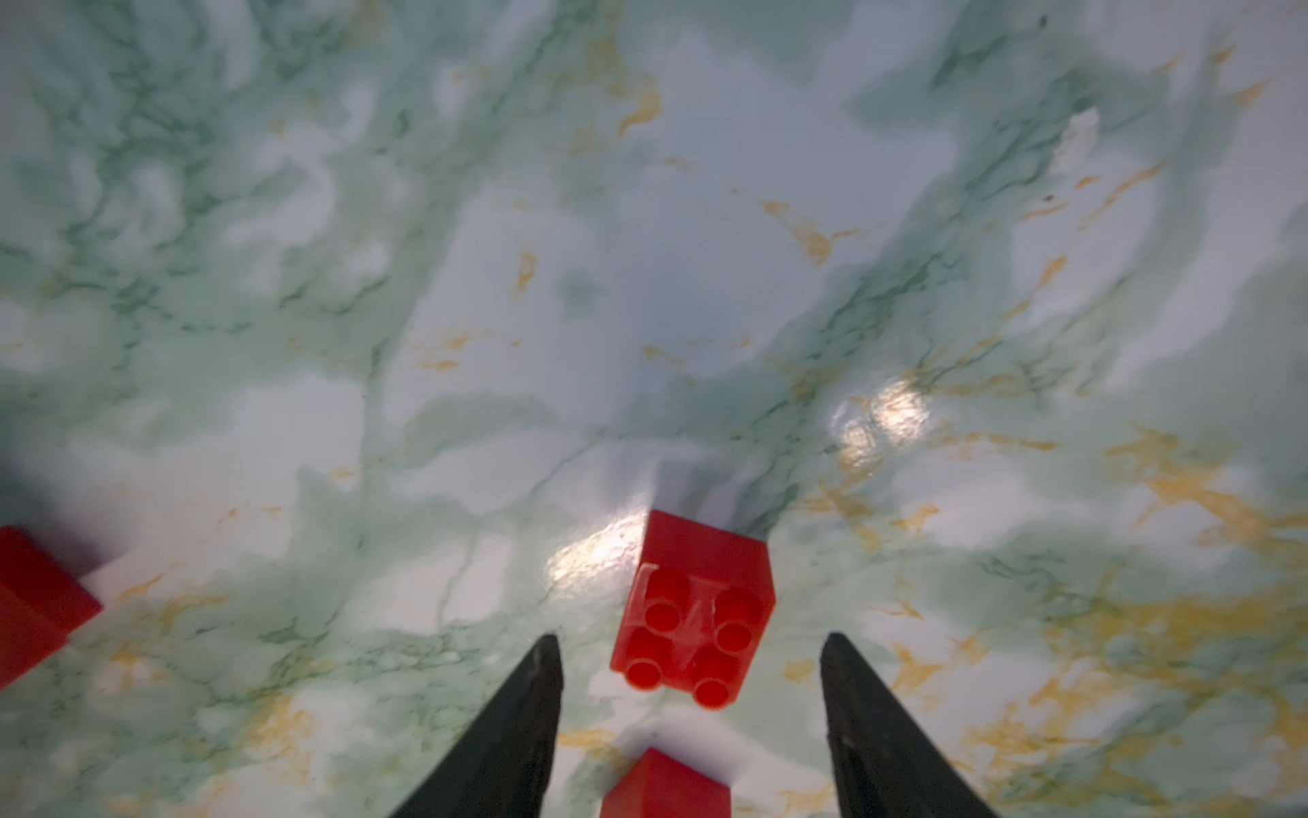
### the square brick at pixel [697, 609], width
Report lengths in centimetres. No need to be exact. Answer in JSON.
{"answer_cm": 3}

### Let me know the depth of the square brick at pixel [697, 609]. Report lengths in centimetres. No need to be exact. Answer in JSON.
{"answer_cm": 10}

